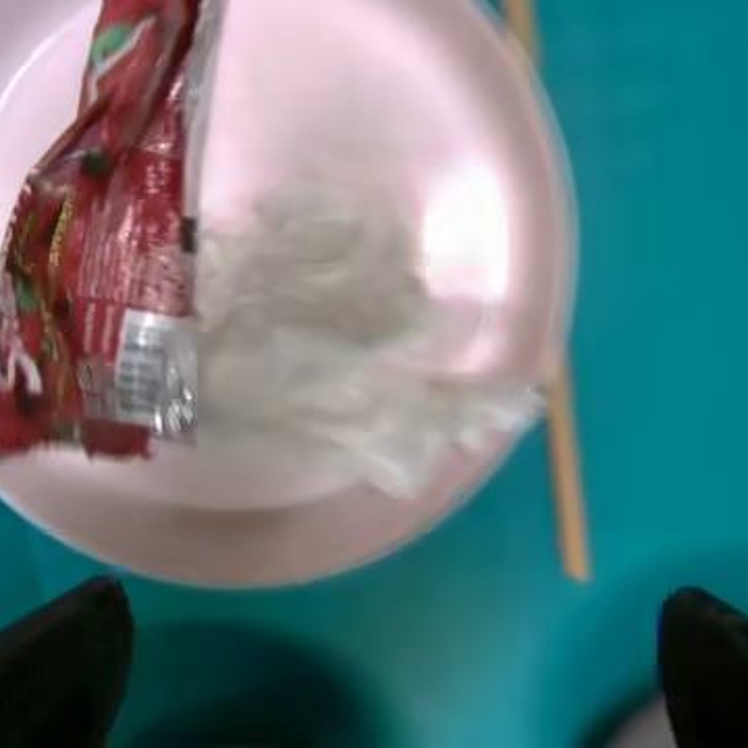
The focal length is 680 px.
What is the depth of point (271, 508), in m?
0.21
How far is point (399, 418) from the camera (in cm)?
21.3
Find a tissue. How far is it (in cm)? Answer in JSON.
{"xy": [335, 331], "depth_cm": 21.1}
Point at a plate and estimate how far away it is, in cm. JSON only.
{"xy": [354, 125], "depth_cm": 20.1}
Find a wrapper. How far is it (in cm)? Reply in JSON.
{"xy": [73, 271], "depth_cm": 18.1}
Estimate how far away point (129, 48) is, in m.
0.18
